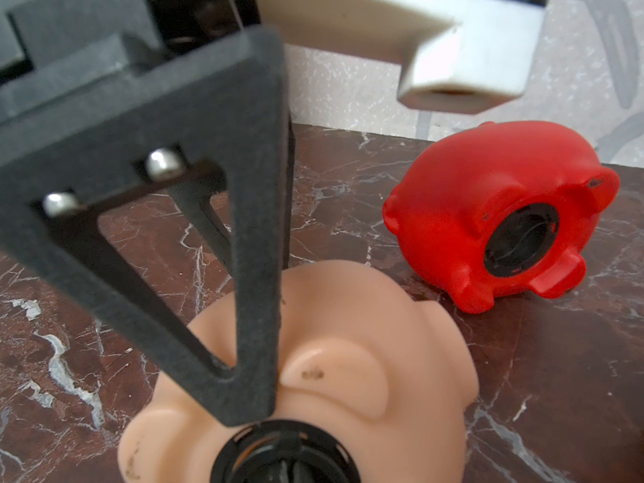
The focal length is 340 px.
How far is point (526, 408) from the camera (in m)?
0.179
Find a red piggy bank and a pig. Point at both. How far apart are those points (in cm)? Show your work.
Red piggy bank: at (494, 207), depth ≈ 16.9 cm
Pig: at (377, 372), depth ≈ 8.9 cm
Gap across the image ≈ 9.9 cm
Depth gap = 16.9 − 8.9 = 8.0 cm
Distance = √(gap across the image² + depth gap²) = √(9.9² + 8.0²) = 12.7 cm
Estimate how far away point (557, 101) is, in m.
0.379
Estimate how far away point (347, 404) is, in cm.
9.1
